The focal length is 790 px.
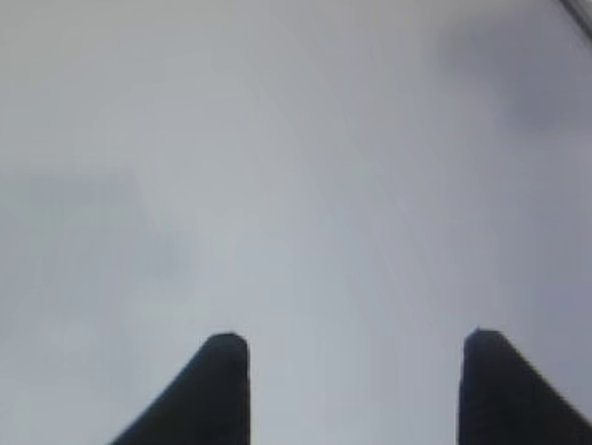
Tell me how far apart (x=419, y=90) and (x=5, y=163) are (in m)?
0.186

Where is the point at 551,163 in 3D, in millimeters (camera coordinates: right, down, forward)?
(107, -25, 326)

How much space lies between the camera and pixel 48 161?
0.357 meters

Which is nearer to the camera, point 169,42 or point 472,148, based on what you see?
point 472,148

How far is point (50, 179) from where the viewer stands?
357mm

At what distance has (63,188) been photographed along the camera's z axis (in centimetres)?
35.5

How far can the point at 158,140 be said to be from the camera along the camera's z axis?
351 millimetres

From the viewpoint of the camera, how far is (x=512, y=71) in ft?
1.088

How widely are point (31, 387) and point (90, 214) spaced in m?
0.077

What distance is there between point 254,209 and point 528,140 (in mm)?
121

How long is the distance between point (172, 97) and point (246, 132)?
0.122 ft

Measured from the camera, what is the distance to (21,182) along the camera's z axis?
1.176 ft

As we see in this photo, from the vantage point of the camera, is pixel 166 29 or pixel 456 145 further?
pixel 166 29

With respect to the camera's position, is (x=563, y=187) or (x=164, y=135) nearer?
(x=563, y=187)

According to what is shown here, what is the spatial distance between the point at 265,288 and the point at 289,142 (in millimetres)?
64

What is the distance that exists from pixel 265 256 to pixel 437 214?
0.076 meters

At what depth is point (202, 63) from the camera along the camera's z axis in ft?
1.151

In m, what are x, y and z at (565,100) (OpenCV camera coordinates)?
(0.114, -0.052, 0.328)

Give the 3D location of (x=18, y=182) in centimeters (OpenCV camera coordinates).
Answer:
(-12.3, -1.8, 35.9)

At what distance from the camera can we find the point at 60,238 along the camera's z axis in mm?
354

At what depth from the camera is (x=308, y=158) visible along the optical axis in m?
0.341
